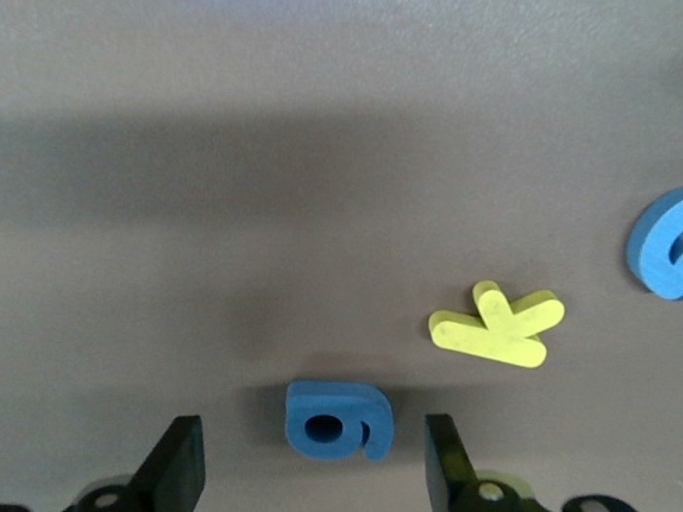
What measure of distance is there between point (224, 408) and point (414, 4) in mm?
127

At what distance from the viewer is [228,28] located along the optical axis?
0.431ft

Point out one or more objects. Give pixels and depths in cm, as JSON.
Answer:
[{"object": "blue letter", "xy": [335, 422], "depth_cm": 16.6}]

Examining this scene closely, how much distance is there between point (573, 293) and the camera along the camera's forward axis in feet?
0.501

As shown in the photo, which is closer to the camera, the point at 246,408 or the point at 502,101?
the point at 502,101

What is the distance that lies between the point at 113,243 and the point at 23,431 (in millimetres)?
74

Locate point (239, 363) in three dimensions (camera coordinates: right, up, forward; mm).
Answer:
(-30, -32, 163)

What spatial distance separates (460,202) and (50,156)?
11.0cm

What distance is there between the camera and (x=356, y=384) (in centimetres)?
16.3

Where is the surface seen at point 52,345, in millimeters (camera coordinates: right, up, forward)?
(-86, -27, 163)

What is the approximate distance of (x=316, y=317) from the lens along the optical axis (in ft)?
0.516

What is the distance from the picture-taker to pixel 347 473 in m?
0.176

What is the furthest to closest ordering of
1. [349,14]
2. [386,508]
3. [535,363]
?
[386,508]
[535,363]
[349,14]

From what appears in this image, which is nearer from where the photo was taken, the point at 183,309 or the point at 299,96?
the point at 299,96

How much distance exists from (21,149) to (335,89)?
0.279ft

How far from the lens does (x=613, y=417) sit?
0.166 m

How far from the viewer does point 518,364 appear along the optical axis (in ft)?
0.500

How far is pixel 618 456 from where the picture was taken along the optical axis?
171 mm
